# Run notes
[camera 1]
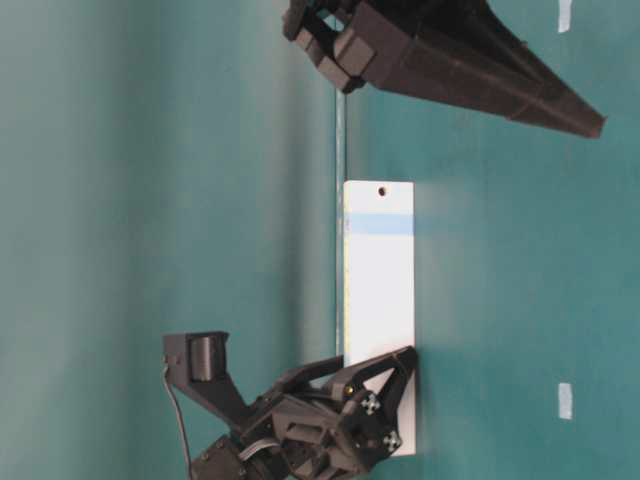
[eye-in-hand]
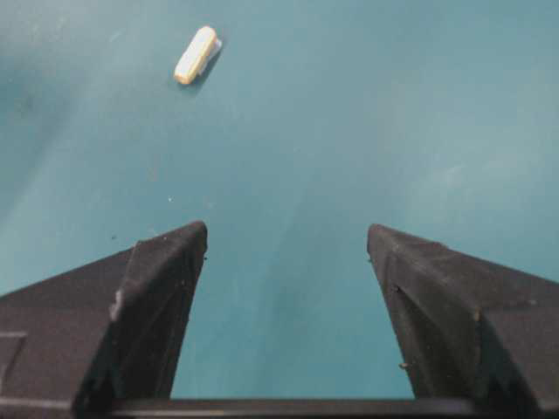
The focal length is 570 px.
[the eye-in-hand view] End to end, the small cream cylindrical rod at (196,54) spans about 1 inch.
